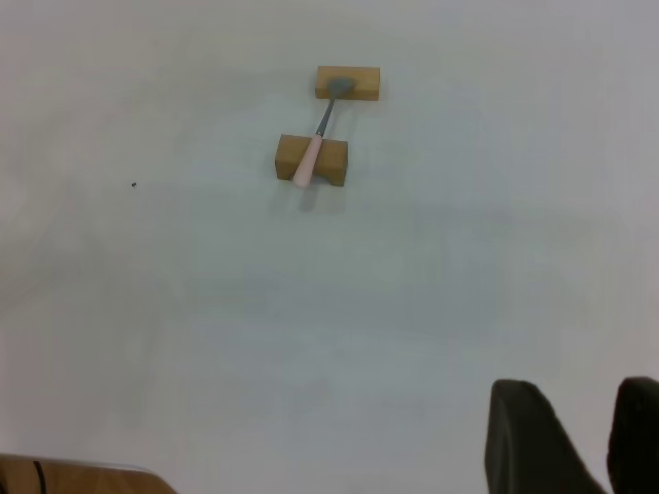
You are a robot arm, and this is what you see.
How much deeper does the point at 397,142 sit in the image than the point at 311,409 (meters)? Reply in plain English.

The additional distance from the camera to the point at 397,142, beyond the point at 311,409, is 0.112 m.

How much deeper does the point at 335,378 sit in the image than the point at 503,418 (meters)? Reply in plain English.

The additional distance from the camera to the point at 335,378, beyond the point at 503,418, is 0.357 m.

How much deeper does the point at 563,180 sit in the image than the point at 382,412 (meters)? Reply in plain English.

The additional distance from the camera to the point at 563,180, beyond the point at 382,412, is 0.093 m.

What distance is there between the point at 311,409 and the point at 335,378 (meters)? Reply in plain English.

The estimated distance from the point at 335,378 to the point at 311,409 is 0.029 m.

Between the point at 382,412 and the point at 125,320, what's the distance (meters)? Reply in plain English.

The Euclidean distance from the point at 382,412 to the point at 125,320 measures 0.209 m.

